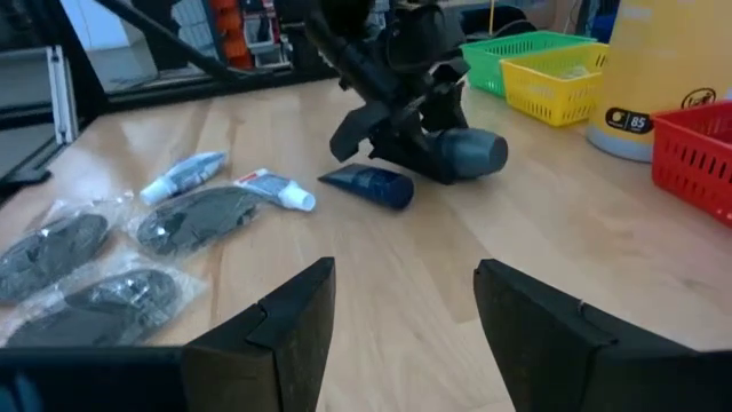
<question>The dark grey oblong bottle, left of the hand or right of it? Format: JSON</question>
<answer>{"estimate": "right"}</answer>
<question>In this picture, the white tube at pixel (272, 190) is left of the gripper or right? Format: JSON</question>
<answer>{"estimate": "left"}</answer>
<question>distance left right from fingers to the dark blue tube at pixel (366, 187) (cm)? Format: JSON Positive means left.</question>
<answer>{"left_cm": 1.2}</answer>
